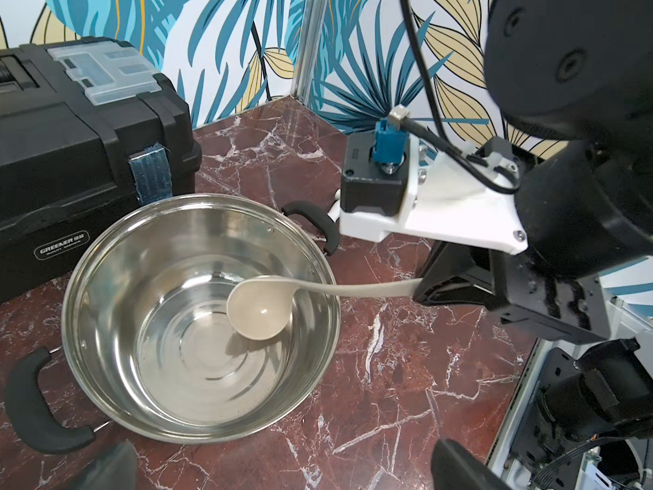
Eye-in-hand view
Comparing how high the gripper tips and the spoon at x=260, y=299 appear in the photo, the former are lower.
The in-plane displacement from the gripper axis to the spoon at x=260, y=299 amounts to 0.027 m left and 0.111 m down.
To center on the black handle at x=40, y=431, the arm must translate left.
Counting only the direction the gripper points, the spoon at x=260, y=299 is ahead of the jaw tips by 0.270 m.
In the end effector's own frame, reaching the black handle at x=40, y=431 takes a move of 0.167 m left, 0.098 m down and 0.084 m forward.
